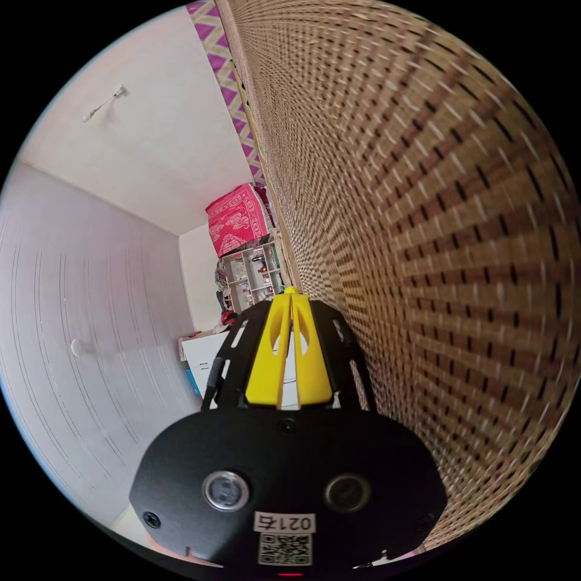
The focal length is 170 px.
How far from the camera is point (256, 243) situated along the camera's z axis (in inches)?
118.75

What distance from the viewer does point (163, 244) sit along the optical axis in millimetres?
2966

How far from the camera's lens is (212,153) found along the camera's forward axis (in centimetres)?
167.3

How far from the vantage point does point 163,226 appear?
288.3 cm

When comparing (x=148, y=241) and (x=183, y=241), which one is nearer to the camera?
(x=148, y=241)

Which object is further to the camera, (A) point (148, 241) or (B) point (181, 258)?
(B) point (181, 258)

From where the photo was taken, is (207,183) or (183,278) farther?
(183,278)

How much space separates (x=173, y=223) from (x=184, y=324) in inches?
87.35

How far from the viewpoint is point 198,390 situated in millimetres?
2841

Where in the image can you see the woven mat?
(436, 212)

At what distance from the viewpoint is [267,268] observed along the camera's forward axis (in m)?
3.212

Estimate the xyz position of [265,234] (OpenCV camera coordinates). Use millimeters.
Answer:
(-461, -1061, 2779)

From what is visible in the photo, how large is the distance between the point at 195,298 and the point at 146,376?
204.5cm

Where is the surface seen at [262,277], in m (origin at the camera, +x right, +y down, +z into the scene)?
(-0.601, -0.387, 3.303)

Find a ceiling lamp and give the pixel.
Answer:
(103, 105)

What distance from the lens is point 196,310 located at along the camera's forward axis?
3586 millimetres

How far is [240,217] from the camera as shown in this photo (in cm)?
278.2

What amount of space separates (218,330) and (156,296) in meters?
1.384

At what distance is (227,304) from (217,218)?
169.5 cm
